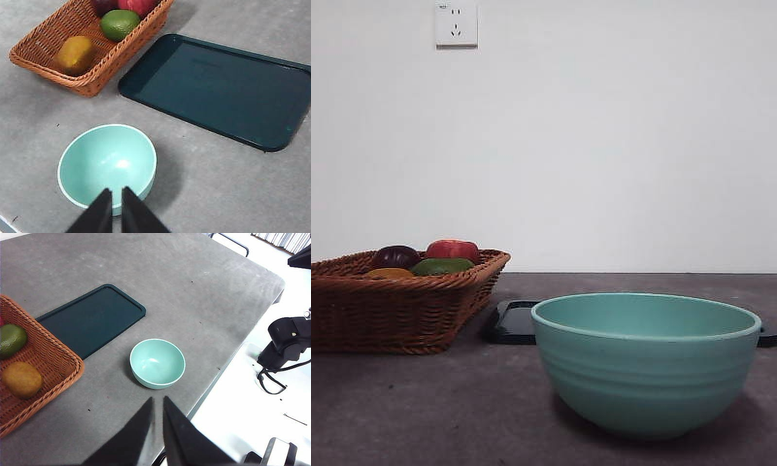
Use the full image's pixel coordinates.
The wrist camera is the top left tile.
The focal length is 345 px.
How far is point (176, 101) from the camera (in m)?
0.519
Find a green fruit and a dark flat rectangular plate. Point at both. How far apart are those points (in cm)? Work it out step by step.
Green fruit: at (118, 24), depth ≈ 59.9 cm
Dark flat rectangular plate: at (220, 90), depth ≈ 51.4 cm
Gap in the image plane ≈ 19.3 cm
Depth gap = 59.9 - 51.4 = 8.5 cm
Straight-line distance = √(gap in the image plane² + depth gap²) = √(19.3² + 8.5²) = 21.1 cm
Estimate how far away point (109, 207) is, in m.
0.107
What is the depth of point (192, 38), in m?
0.606
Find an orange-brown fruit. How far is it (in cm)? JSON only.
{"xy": [74, 52], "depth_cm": 57.6}
